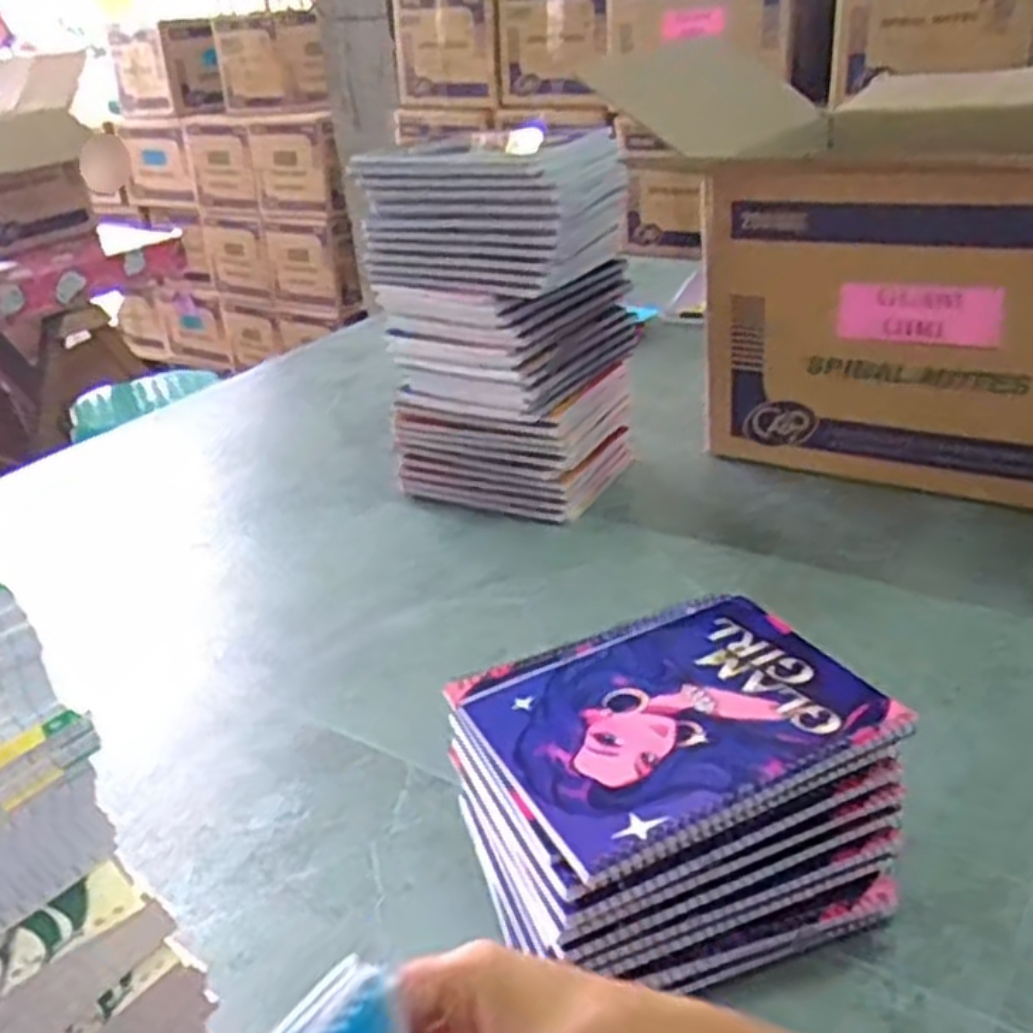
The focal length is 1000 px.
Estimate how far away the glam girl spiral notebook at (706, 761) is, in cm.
54.4
